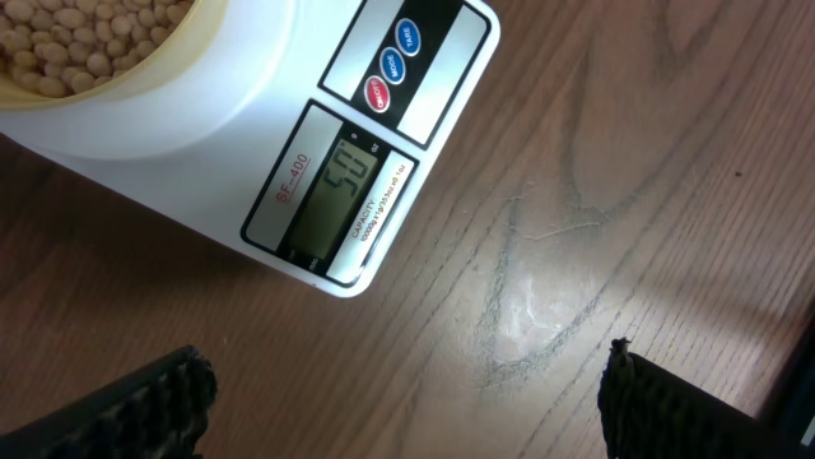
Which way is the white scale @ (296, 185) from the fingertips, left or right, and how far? left 49 mm
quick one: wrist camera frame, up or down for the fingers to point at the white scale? up
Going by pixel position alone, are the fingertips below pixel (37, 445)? no
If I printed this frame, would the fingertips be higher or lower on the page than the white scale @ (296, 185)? lower
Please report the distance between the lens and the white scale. 180 mm
